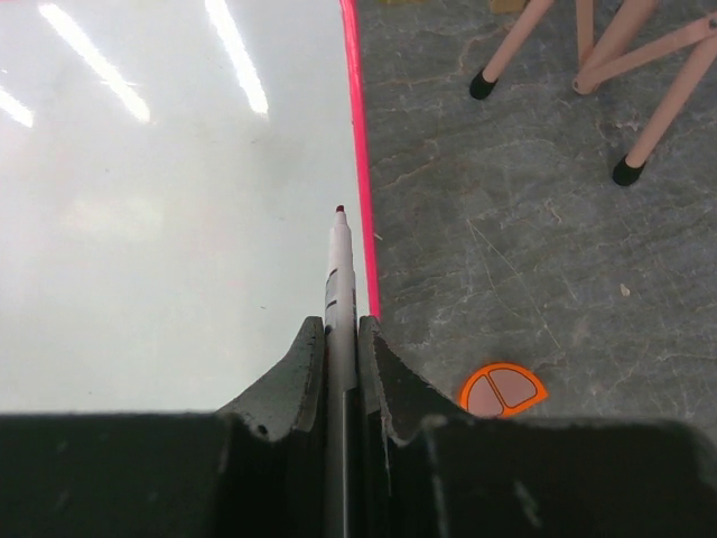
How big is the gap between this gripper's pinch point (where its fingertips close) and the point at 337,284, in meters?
0.014

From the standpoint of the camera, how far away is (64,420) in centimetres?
3.4

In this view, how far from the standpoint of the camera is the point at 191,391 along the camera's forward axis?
0.324m

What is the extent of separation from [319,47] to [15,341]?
246 millimetres

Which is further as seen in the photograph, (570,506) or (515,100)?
(515,100)

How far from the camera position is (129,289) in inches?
10.98

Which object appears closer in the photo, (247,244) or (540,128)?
(247,244)

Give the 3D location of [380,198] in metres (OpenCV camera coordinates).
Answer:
(0.019, -0.061, 0.424)

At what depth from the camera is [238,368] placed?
0.320m

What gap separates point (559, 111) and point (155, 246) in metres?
0.359

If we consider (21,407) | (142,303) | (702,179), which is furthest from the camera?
(702,179)

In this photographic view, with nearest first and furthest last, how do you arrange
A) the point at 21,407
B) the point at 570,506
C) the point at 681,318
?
1. the point at 570,506
2. the point at 21,407
3. the point at 681,318

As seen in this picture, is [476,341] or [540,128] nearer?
[476,341]

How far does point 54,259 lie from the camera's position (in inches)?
10.34

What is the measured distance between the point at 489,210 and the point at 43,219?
0.323 m

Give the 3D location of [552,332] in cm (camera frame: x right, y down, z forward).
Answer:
(15.4, 5.0, 38.6)

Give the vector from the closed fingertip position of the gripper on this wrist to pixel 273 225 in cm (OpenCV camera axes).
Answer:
(-4.4, -4.2, 12.5)

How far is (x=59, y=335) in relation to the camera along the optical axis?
28.7 cm

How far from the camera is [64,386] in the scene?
30.6 centimetres

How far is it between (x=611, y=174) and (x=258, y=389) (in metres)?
0.414

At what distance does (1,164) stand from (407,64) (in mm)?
341

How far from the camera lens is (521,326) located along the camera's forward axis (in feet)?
1.275

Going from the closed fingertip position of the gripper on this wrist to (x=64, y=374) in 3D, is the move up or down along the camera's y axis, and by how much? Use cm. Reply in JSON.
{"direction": "down", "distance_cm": 5.0}

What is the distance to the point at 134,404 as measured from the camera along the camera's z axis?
32.2 centimetres

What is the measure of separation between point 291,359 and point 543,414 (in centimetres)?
32.0

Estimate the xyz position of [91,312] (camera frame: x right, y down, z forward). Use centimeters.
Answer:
(-15.8, 2.6, 28.3)

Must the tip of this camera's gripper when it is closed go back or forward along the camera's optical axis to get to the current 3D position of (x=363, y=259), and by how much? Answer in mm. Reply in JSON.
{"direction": "forward", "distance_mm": 123}
